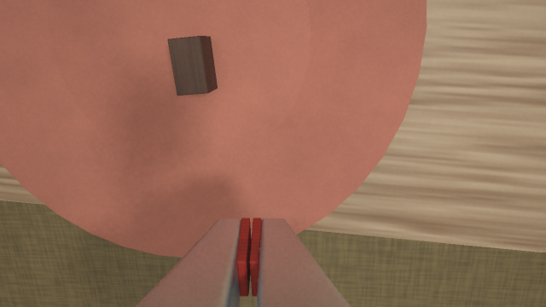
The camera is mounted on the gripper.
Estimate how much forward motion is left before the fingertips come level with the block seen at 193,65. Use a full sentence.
Looking down the gripper's axis, the fingertips are behind the block seen at 193,65 by 10.4 centimeters.
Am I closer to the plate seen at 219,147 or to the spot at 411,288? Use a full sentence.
If you compare the plate seen at 219,147 and the spot at 411,288, the one nearest the gripper jaws is the plate seen at 219,147.
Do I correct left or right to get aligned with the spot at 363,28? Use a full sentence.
In the photo, the spot at 363,28 is found to the right of the gripper.
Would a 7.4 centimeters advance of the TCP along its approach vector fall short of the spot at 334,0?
yes
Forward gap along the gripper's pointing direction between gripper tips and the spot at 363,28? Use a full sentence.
The approach depth from the fingertips to the spot at 363,28 is about 11.4 centimeters.
